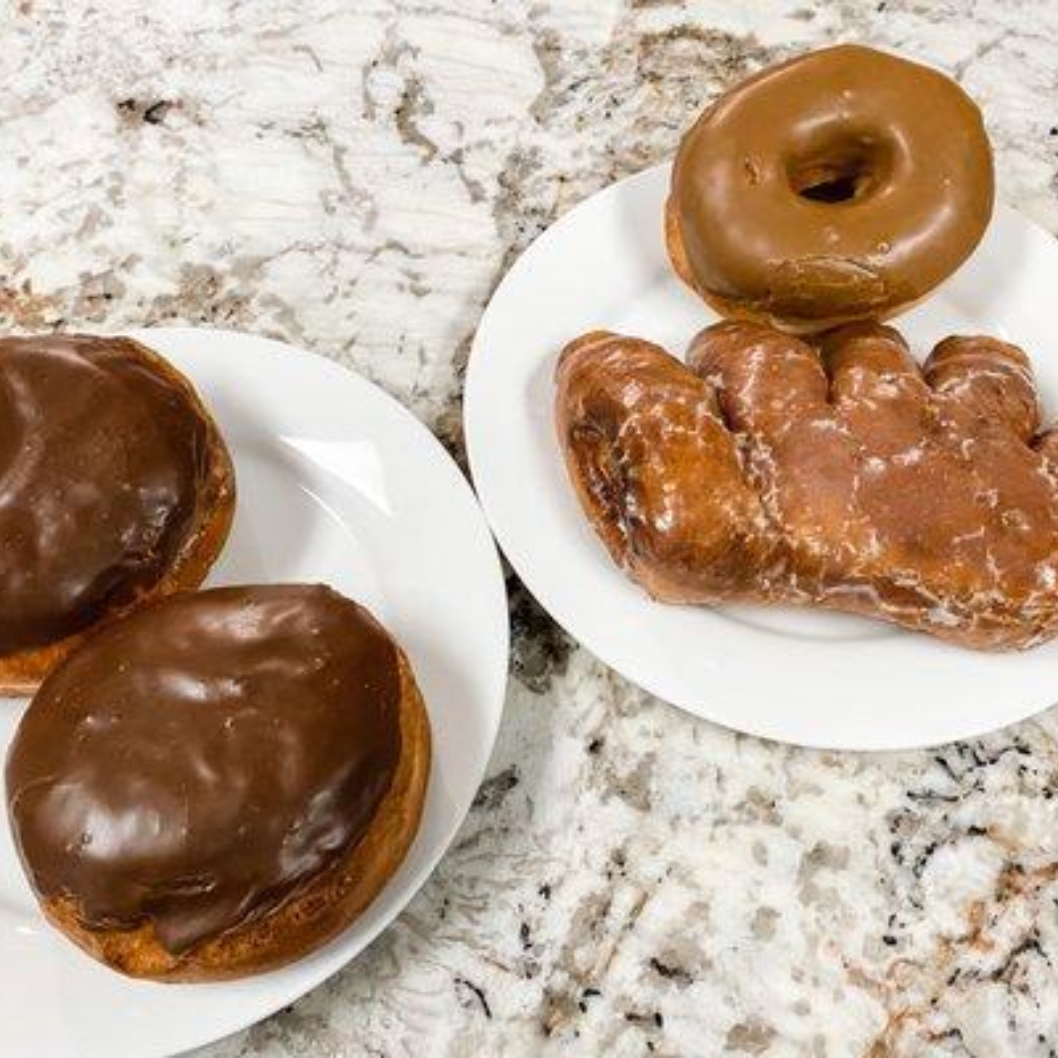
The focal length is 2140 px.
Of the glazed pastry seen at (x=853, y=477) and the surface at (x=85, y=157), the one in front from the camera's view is the glazed pastry seen at (x=853, y=477).
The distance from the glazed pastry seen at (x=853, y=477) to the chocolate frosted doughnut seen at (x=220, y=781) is 6.7 in.
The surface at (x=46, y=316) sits 24.5 in from the camera.
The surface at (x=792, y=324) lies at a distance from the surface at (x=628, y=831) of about 5.5 in.
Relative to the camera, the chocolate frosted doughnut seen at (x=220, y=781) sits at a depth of 18.8 in.
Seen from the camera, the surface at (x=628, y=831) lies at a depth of 21.5 in.
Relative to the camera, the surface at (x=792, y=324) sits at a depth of 22.4 in.
